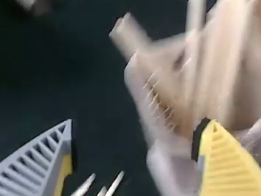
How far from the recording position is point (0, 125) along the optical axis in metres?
0.380

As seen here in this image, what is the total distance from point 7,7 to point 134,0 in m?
0.177

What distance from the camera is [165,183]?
0.333 meters

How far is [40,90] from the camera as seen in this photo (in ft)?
1.292

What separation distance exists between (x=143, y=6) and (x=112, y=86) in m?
0.122

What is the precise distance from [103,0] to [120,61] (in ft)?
0.325

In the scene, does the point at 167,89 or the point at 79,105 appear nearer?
the point at 167,89

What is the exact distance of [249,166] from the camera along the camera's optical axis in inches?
4.23

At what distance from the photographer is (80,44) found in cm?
41.5

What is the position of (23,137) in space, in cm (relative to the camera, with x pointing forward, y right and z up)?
(37.2, -12.1, -4.5)

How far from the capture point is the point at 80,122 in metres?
0.374

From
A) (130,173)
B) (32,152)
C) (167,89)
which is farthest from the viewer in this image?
(130,173)

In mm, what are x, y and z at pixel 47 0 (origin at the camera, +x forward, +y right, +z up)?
(493, -128, 150)

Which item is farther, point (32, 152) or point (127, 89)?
point (127, 89)

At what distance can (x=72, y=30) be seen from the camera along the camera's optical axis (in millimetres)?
425

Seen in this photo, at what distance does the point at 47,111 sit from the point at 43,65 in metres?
0.063

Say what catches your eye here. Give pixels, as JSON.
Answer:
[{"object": "basket", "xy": [166, 117]}]

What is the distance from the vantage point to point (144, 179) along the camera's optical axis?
34.2cm
